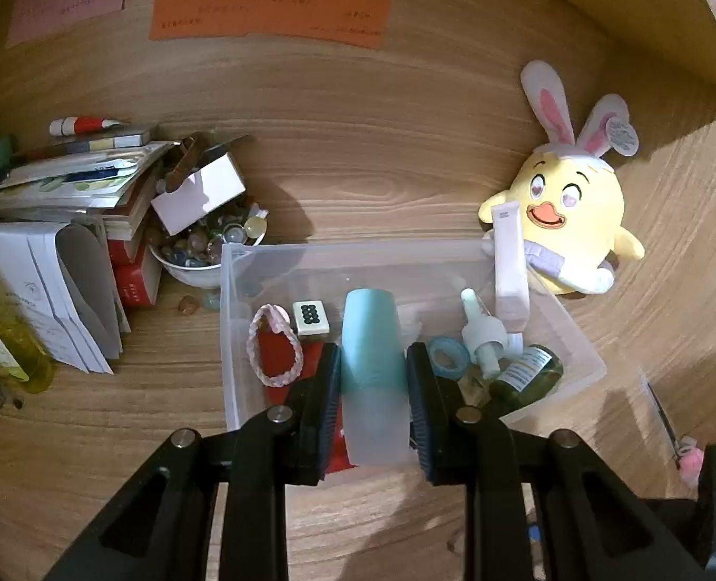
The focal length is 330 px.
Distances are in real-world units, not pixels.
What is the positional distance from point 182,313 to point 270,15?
0.27 m

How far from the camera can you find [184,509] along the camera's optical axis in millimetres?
48

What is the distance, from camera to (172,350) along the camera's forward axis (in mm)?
230

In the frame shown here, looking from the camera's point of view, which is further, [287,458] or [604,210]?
[604,210]

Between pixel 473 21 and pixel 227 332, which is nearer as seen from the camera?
pixel 227 332

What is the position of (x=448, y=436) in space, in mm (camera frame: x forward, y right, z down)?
(73, 22, 37)

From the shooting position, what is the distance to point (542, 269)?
0.29m

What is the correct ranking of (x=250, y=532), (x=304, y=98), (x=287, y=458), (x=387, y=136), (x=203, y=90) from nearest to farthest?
(x=250, y=532)
(x=287, y=458)
(x=203, y=90)
(x=304, y=98)
(x=387, y=136)

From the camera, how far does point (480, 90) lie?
28.6 centimetres

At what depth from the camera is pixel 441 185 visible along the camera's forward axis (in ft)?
1.21

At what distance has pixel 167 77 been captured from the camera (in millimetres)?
198

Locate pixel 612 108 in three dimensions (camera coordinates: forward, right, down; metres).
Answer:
(0.263, 0.318, -0.226)

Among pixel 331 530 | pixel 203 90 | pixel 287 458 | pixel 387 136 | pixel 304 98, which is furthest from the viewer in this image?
pixel 387 136

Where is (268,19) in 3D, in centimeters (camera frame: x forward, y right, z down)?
(19.1, -7.9, -22.3)

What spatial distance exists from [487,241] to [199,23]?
0.33 m

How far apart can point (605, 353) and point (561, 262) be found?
0.487 ft

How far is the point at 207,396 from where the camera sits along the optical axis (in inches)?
8.35

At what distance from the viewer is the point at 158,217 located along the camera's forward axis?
0.756 ft

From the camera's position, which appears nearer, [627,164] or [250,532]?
[250,532]

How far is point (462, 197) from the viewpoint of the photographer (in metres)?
0.39

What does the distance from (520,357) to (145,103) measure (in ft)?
1.28

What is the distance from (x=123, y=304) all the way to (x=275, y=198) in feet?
0.61

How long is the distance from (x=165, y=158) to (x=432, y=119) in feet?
0.88
